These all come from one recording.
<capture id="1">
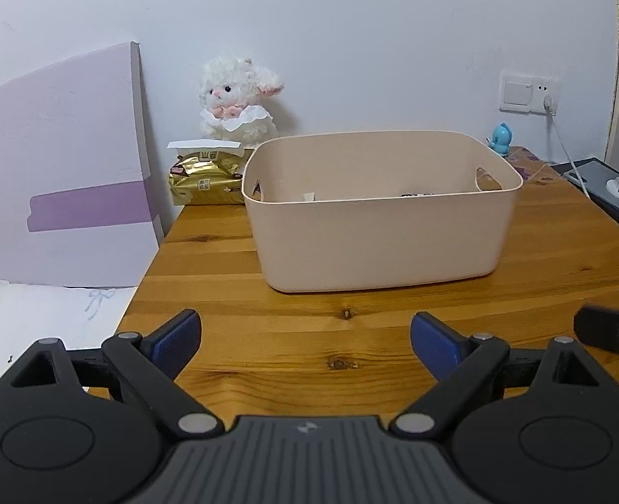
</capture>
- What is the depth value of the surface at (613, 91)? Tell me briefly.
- Maybe 661 millimetres.
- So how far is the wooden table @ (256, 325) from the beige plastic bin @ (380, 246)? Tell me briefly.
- Looks like 144 millimetres.
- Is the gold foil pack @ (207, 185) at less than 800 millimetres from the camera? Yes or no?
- Yes.
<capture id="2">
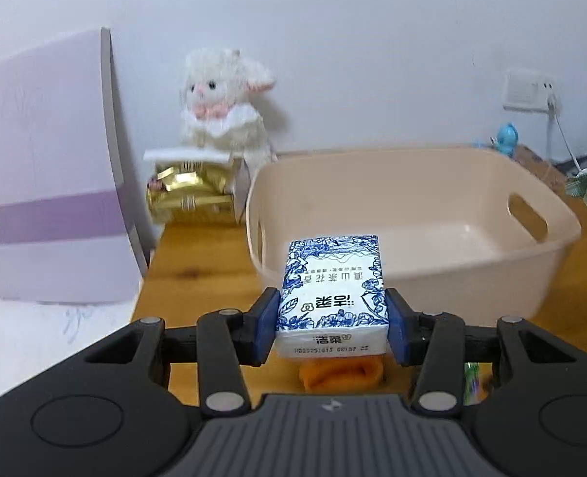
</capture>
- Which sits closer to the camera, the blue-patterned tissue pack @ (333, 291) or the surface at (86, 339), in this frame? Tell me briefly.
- The blue-patterned tissue pack @ (333, 291), by the look of it.
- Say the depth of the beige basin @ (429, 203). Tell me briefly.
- It's roughly 438 millimetres from the lens.
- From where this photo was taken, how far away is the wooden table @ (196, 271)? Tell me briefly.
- Its depth is about 423 millimetres.
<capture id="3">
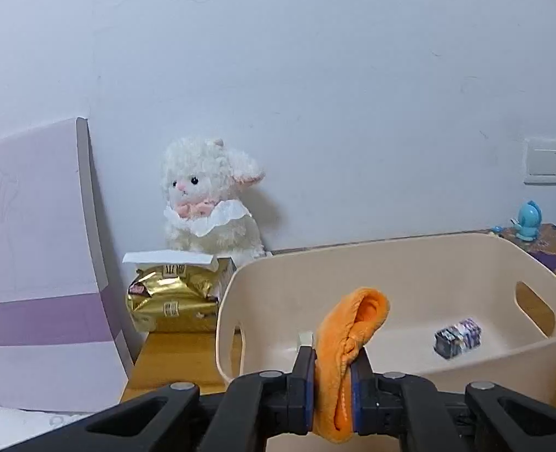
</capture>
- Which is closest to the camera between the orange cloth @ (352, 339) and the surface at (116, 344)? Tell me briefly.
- The orange cloth @ (352, 339) is nearer the lens.
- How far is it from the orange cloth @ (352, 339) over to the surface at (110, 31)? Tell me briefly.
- Looks like 662 millimetres.
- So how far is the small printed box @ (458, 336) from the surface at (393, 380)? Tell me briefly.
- roughly 333 millimetres
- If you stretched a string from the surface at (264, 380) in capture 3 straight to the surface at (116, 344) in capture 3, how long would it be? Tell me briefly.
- Somewhere around 650 millimetres.
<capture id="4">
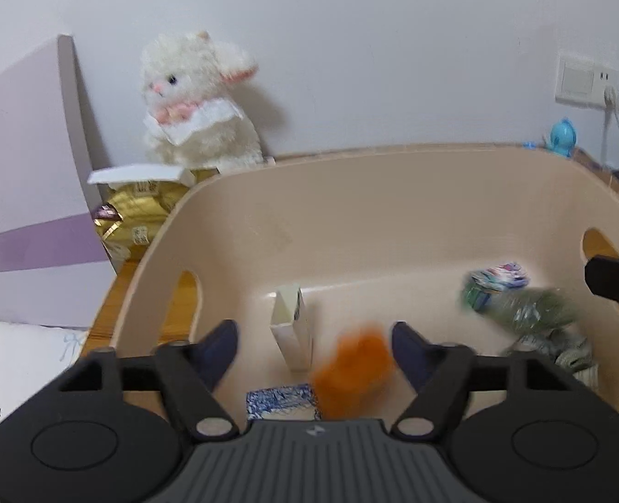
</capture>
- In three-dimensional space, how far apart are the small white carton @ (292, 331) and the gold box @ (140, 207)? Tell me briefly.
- Somewhere around 237 millimetres.
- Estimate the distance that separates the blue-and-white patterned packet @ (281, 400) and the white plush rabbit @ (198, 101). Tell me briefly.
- Best guess: 332 millimetres.
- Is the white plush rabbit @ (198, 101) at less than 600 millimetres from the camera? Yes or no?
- Yes.
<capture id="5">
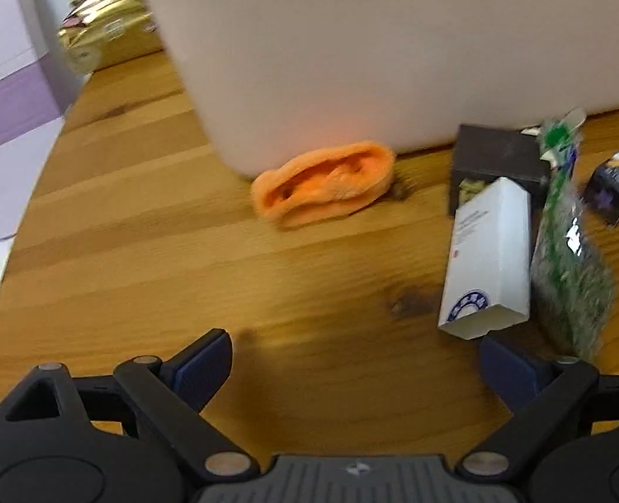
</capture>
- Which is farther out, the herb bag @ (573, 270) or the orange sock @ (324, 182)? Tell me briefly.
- The orange sock lies farther out.
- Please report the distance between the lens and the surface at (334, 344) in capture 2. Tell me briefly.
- The depth is 128 millimetres.
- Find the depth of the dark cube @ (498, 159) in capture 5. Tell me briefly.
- Estimated at 169 millimetres.
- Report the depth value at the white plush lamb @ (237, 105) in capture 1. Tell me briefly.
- About 609 millimetres from the camera.
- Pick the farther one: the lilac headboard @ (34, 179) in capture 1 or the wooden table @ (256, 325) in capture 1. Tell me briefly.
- I think the lilac headboard.
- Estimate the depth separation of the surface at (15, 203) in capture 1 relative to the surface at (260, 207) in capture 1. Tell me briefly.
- The surface at (15, 203) in capture 1 is 379 millimetres farther back.
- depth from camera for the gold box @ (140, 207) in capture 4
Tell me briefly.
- Looks like 337 millimetres.
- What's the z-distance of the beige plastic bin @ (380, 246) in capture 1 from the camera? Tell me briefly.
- Around 342 millimetres.
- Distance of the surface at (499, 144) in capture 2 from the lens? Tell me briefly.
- It's 626 millimetres away.
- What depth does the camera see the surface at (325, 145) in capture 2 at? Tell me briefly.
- Looks like 684 millimetres.
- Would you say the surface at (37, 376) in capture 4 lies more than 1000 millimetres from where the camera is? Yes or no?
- No.
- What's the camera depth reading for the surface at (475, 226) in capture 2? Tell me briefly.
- 435 millimetres, roughly.
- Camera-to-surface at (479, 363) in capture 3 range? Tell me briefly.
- Somewhere near 227 millimetres.
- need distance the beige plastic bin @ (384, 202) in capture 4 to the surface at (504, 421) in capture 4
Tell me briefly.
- Estimated: 207 millimetres.
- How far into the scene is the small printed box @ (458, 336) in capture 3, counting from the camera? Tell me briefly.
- I'd estimate 384 millimetres.
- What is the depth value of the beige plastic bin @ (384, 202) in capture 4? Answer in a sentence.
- The beige plastic bin @ (384, 202) in capture 4 sits about 249 millimetres away.
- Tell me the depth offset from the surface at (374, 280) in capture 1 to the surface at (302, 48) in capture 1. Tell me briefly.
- 276 millimetres more distance.
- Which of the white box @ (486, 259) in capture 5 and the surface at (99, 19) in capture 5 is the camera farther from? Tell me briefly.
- Looks like the surface at (99, 19) in capture 5.
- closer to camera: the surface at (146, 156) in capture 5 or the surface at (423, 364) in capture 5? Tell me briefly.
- The surface at (423, 364) in capture 5 sits closer.
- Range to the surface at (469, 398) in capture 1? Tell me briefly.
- The surface at (469, 398) in capture 1 sits about 70 millimetres away.
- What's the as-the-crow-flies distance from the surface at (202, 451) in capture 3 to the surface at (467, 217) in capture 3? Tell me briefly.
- Close to 730 millimetres.
